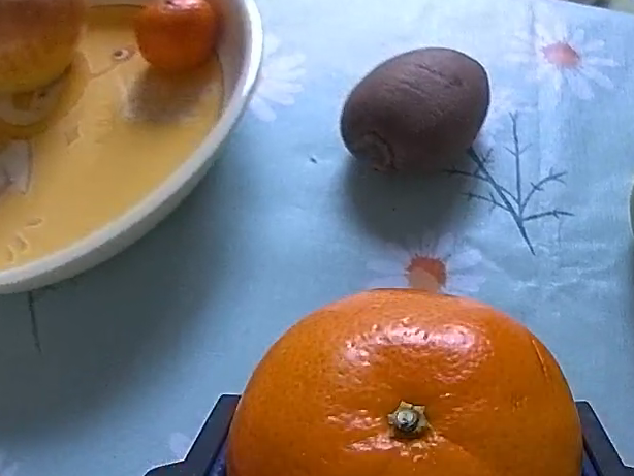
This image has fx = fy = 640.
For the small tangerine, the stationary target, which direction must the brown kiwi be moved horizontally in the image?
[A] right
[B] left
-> B
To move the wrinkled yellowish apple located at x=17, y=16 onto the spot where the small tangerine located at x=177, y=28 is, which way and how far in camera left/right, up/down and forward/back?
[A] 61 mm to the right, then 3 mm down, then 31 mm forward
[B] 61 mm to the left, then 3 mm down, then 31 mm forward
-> A
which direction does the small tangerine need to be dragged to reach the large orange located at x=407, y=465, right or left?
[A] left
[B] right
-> B
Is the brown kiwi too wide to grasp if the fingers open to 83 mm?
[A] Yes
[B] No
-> B
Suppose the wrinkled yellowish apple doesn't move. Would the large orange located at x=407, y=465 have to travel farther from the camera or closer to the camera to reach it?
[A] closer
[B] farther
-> B
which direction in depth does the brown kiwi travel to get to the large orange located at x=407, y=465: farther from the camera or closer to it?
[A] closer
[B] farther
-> A
